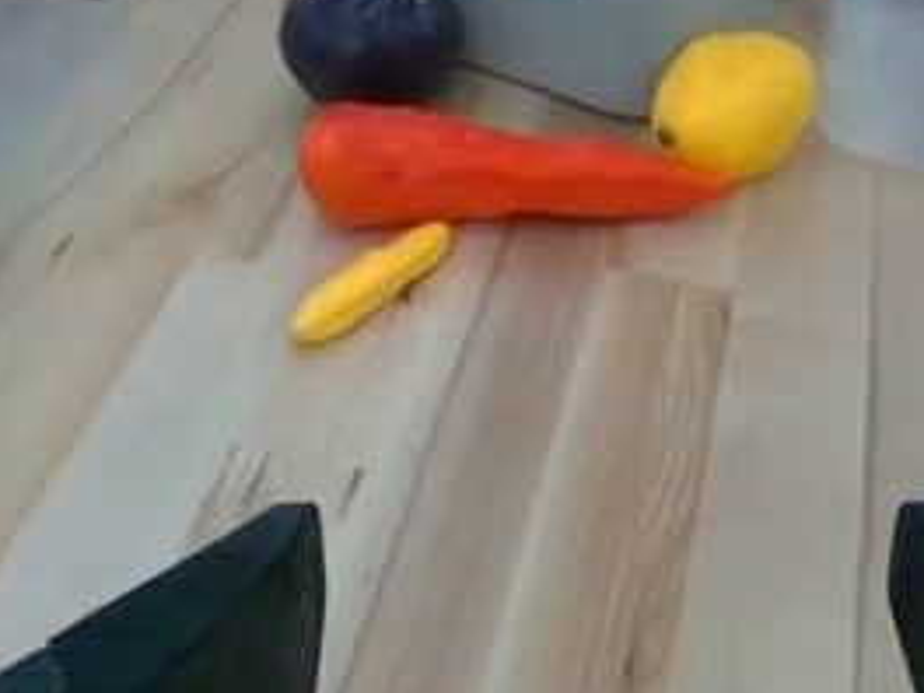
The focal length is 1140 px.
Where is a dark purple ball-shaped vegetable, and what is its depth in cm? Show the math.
Position in the image: (372, 19)
Edges: (281, 20), (460, 28)
Apparent size = sqrt((460 - 281)**2 + (28 - 20)**2) = 179 px
Real size ~ 6.3 cm
Distance = focal length * real size / apparent size = 1140 * 6.3 / 179 = 40.1 cm
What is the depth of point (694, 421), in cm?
33.3
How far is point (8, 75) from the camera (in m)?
0.446
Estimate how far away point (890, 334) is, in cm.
35.8
